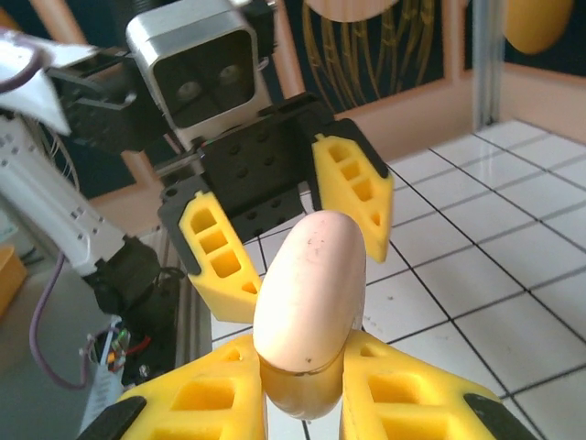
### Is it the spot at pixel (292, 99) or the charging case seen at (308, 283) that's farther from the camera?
the spot at pixel (292, 99)

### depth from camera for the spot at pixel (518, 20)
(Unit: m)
Its depth is about 0.681 m.

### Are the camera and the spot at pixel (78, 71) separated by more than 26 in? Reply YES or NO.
NO

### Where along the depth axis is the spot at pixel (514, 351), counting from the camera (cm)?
Roughly 37.9 cm.

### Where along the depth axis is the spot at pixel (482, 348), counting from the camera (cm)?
That's 39.0 cm.

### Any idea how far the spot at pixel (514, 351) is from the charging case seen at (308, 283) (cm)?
Roughly 39.6 cm in a straight line.

